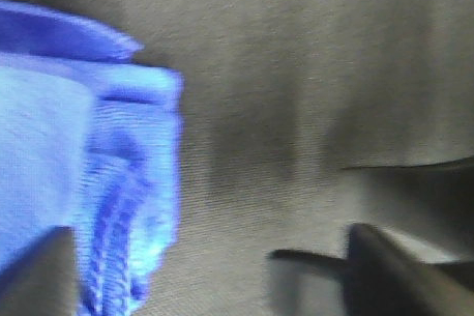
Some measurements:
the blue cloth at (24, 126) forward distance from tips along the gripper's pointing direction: 2.7 inches.
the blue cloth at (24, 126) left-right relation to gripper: Left.
